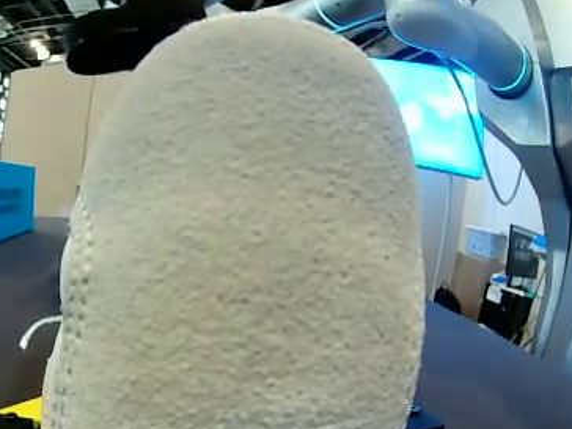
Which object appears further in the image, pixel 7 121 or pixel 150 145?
pixel 7 121

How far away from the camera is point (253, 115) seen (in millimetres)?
52

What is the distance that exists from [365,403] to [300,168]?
3.8cm

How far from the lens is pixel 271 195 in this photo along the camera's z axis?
0.161 feet

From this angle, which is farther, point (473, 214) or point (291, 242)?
point (473, 214)

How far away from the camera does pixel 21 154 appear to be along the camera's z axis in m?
1.973

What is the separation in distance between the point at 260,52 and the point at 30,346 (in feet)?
0.667

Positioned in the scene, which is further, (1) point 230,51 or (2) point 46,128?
(2) point 46,128

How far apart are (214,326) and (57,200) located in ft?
8.588

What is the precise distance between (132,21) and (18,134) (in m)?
2.683

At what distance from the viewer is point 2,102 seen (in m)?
4.471

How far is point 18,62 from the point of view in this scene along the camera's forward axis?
4759 mm

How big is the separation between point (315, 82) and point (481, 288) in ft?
9.774

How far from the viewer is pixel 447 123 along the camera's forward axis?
176.9cm

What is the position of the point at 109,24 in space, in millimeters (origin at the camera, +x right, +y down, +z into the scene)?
(-117, -149, 194)

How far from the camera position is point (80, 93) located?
2.054 m

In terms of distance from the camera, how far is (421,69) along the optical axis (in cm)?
180.5

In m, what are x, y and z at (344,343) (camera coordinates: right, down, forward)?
(0.010, 0.019, 0.047)

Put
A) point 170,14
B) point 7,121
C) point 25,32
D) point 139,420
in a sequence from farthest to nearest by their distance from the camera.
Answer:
point 25,32 > point 7,121 > point 170,14 > point 139,420

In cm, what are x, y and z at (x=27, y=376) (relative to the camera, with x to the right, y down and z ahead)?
(-12.9, 8.1, 11.6)

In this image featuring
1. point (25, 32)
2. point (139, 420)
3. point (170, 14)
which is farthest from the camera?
point (25, 32)

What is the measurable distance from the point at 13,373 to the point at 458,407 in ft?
0.854

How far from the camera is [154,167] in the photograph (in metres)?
0.047
